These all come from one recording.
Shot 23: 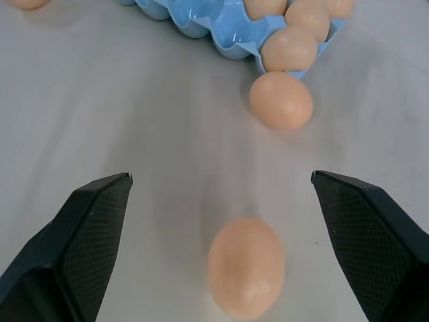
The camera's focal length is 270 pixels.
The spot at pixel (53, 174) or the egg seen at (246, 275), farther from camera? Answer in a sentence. Looking at the spot at pixel (53, 174) and the egg seen at (246, 275), the one further back is the spot at pixel (53, 174).
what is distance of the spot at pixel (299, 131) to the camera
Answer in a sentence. Looking through the camera, the spot at pixel (299, 131) is about 8.7 inches away.
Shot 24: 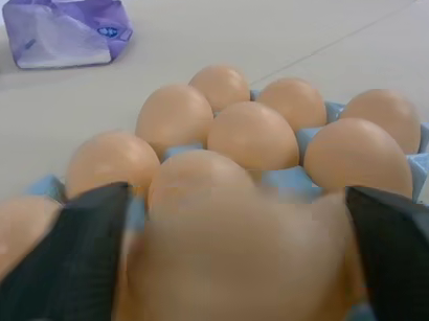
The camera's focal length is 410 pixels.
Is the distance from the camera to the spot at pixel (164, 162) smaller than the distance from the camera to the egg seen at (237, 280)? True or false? False.
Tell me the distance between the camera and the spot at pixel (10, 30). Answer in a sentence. Looking through the camera, the spot at pixel (10, 30) is about 16.3 inches away.
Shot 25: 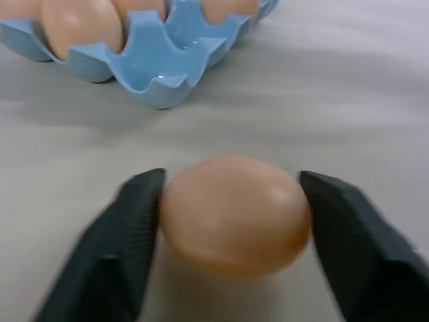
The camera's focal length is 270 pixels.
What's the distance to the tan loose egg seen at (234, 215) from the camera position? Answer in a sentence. The depth of the tan loose egg seen at (234, 215) is 3.0 inches.
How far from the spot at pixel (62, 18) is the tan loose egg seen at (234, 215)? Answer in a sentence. In the real scene, the tan loose egg seen at (234, 215) and the spot at pixel (62, 18) are separated by 5.3 inches, point to point.
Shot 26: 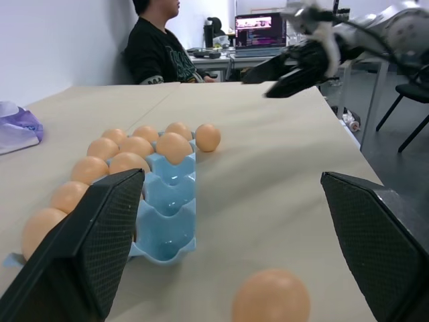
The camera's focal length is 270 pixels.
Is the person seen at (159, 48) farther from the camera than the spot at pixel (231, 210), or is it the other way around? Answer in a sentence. When the person seen at (159, 48) and the spot at pixel (231, 210) are compared by camera distance, the farther is the person seen at (159, 48).
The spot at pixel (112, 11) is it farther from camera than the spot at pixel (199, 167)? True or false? True.
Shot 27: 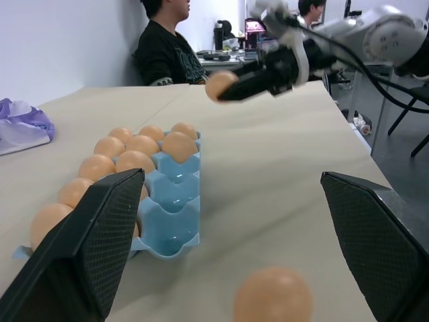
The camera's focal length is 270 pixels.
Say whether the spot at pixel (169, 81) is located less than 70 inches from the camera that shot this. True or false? True.
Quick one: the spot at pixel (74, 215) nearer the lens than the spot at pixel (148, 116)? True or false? True.
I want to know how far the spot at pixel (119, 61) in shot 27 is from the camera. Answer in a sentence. The z-distance from the camera to the spot at pixel (119, 61) in shot 27 is 39.9 inches.
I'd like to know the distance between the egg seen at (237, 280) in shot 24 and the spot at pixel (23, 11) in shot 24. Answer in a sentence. Between the egg seen at (237, 280) in shot 24 and the spot at pixel (23, 11) in shot 24, the distance is 16.4 inches.
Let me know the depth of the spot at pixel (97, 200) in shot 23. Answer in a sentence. The z-distance from the camera to the spot at pixel (97, 200) in shot 23 is 2.8 inches.
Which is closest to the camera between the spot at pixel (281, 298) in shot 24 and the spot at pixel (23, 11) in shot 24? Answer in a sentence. Of the spot at pixel (281, 298) in shot 24 and the spot at pixel (23, 11) in shot 24, the lower depth value goes to the spot at pixel (281, 298) in shot 24.
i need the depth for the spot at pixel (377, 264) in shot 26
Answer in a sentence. The depth of the spot at pixel (377, 264) in shot 26 is 2.8 inches.
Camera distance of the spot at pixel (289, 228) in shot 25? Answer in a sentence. In camera coordinates, the spot at pixel (289, 228) in shot 25 has a depth of 3.1 inches.
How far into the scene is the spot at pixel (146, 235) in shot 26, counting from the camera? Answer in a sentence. In camera coordinates, the spot at pixel (146, 235) in shot 26 has a depth of 8.1 inches.
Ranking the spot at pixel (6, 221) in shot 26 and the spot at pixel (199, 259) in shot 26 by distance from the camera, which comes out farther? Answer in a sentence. Comparing the spot at pixel (199, 259) in shot 26 and the spot at pixel (6, 221) in shot 26, the more distant object is the spot at pixel (6, 221) in shot 26.
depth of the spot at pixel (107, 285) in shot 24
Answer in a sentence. The spot at pixel (107, 285) in shot 24 is at a depth of 3.0 inches.
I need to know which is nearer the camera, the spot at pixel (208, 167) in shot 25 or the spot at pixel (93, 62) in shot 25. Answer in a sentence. Of the spot at pixel (208, 167) in shot 25 and the spot at pixel (93, 62) in shot 25, the shallower in depth is the spot at pixel (208, 167) in shot 25.
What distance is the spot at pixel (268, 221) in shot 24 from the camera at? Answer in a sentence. The estimated depth of the spot at pixel (268, 221) in shot 24 from the camera is 3.4 inches.
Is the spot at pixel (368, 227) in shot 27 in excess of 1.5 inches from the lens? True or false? True.
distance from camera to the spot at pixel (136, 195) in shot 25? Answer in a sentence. The camera depth at the spot at pixel (136, 195) in shot 25 is 3.0 inches.
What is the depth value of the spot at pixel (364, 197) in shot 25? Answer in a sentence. The image puts the spot at pixel (364, 197) in shot 25 at a depth of 3.0 inches.
